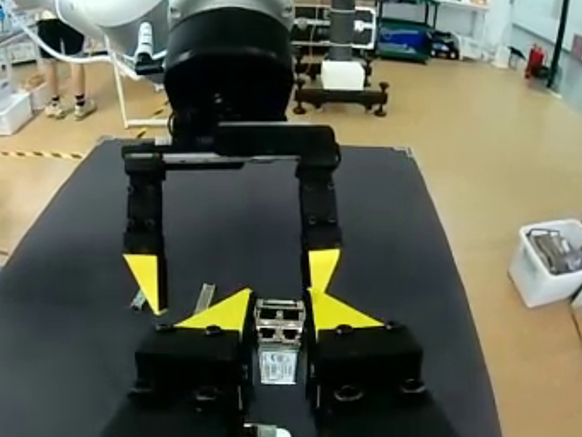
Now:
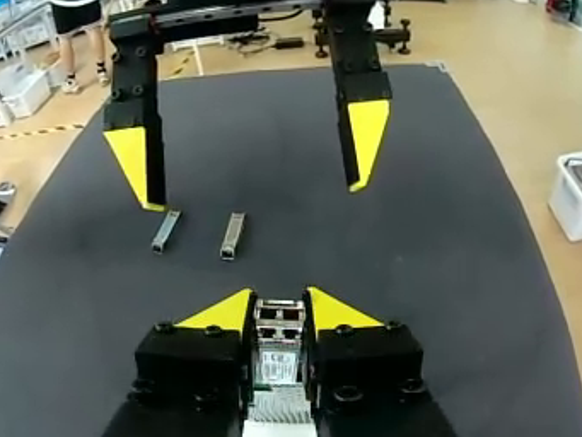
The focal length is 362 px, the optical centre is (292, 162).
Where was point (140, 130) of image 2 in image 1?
[153, 257]
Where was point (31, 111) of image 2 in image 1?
[11, 131]
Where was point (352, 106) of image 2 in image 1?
[312, 252]
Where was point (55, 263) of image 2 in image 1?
[42, 309]
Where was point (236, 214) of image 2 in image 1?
[207, 285]
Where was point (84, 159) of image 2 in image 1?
[71, 210]
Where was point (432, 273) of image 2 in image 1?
hidden
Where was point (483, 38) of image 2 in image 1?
[459, 103]
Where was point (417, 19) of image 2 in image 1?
[396, 82]
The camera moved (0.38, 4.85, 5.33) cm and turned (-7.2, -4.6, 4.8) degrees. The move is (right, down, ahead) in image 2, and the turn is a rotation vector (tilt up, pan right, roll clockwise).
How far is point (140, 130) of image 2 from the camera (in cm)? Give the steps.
In image 1: (153, 257)
Lens distortion: too large to triangulate
Depth ~ 14.6 cm
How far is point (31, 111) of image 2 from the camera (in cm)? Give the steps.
In image 1: (11, 131)
Lens distortion: too large to triangulate
Depth ~ 247.3 cm
